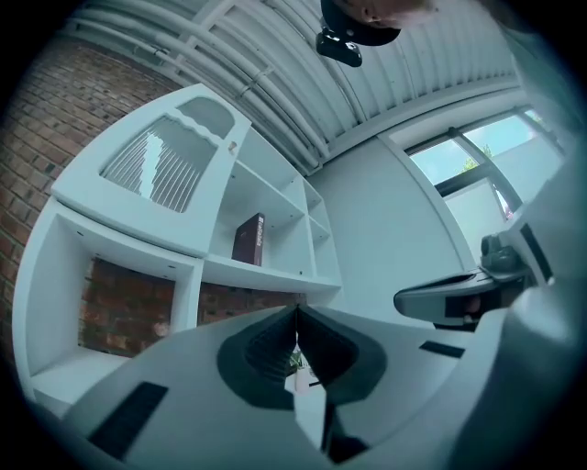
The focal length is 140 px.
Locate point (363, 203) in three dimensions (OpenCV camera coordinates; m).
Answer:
(0.628, -0.288, 1.159)

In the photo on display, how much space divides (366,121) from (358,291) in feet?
6.260

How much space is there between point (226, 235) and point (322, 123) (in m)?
1.720

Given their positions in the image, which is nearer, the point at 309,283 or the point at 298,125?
the point at 309,283

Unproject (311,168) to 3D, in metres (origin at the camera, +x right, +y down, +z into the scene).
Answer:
(0.200, -0.778, 1.513)

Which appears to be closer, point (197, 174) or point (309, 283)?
point (197, 174)

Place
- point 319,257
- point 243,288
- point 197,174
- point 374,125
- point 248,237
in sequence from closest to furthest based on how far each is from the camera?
point 197,174
point 248,237
point 243,288
point 319,257
point 374,125

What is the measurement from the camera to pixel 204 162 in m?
0.284

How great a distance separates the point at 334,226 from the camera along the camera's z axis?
1.276m

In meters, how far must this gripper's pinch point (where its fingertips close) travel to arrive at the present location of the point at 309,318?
0.025

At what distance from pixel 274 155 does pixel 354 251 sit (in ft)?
2.989

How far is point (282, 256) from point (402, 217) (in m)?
0.963

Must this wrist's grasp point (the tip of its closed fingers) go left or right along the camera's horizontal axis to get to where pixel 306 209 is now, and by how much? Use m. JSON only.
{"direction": "right", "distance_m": 0.056}

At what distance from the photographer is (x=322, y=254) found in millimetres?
862

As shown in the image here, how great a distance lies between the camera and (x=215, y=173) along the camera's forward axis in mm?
291

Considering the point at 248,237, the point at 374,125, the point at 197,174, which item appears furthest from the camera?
the point at 374,125

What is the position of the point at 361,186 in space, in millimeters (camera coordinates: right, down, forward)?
(656, -470, 1227)

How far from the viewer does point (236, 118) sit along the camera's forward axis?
45.2 cm

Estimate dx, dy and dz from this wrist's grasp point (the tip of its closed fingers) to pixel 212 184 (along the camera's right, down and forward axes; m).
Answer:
(-0.193, -0.169, 0.166)

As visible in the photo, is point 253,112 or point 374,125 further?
point 374,125

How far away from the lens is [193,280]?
198 millimetres

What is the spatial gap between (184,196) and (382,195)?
1.327 meters

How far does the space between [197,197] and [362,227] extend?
1.153 m

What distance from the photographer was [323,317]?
80mm

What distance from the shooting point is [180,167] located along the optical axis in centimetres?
22.9

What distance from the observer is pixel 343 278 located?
1.049m

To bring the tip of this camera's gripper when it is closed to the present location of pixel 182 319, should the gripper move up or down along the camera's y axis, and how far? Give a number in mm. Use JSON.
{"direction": "down", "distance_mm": 102}
